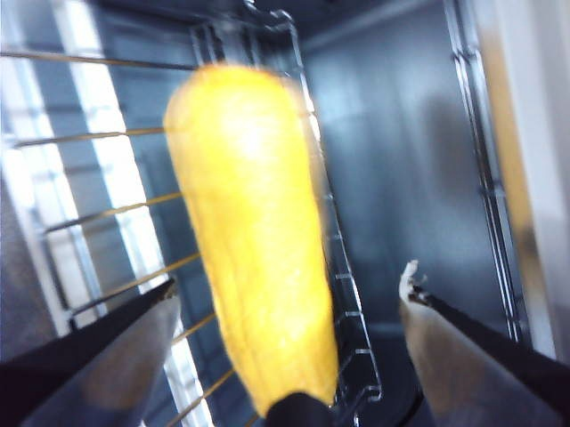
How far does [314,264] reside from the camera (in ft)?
0.451

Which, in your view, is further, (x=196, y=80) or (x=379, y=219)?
(x=379, y=219)

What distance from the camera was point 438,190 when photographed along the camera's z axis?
10.80 inches

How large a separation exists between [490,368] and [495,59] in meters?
0.077

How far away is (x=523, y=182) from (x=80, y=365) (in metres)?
0.112

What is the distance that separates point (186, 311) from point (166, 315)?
0.118 m

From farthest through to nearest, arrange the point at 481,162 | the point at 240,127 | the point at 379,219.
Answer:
the point at 379,219, the point at 481,162, the point at 240,127

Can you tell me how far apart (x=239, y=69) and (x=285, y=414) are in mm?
113

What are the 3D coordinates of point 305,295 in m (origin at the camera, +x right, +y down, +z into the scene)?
(0.005, 0.028, 0.135)

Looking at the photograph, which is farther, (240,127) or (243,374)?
(243,374)

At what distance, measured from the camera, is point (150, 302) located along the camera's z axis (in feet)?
0.356

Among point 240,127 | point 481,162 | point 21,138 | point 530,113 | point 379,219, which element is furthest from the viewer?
point 379,219

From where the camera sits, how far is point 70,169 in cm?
18.5

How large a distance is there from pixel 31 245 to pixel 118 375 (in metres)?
0.111

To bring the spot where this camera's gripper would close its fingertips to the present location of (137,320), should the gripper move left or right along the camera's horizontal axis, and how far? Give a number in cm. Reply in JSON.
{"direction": "left", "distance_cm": 3.8}

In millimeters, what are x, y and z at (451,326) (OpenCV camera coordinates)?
(40, 28, 100)

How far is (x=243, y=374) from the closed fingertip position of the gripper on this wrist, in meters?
0.037

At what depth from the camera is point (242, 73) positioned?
0.124 m

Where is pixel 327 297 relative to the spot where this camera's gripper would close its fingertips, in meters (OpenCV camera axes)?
(0.013, 0.005, 0.010)

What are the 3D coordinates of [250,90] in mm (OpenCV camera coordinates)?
(-13, -37, 122)

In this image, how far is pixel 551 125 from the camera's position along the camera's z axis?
9.9cm

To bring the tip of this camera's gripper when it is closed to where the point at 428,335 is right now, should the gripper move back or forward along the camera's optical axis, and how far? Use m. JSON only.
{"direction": "back", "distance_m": 0.023}

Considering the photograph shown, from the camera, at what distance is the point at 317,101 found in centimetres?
30.3

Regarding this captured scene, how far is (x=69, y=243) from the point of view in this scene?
7.25 inches

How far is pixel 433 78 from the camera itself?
26.1 centimetres

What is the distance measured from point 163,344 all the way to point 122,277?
0.325 feet

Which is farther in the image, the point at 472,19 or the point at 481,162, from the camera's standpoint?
the point at 481,162
